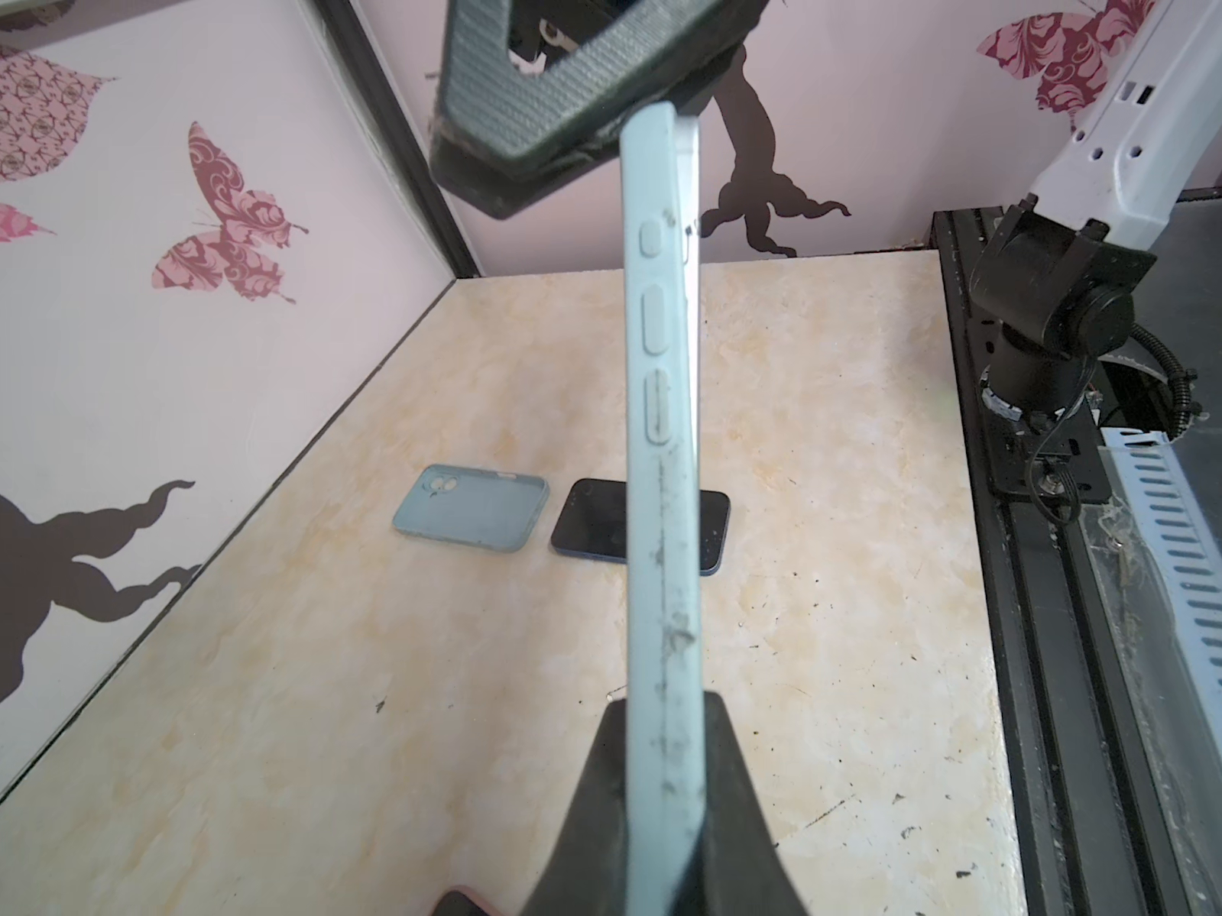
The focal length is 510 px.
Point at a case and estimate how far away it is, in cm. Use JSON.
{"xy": [660, 476], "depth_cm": 7.1}
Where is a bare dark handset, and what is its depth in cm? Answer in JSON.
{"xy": [593, 520], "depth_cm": 44.3}
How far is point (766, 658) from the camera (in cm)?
34.4
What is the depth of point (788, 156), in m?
0.646
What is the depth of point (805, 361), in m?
0.525
